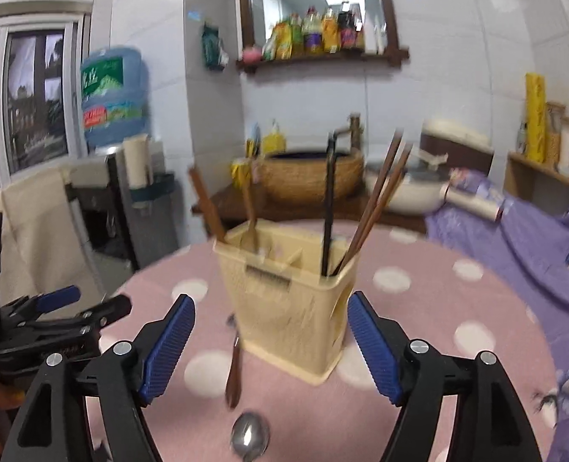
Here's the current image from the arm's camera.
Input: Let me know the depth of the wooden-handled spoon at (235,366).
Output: Roughly 28.5 cm
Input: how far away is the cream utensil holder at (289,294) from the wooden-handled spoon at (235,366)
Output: Roughly 14.0 cm
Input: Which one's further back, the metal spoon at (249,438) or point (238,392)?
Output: Point (238,392)
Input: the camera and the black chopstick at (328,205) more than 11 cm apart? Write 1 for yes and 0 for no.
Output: 1
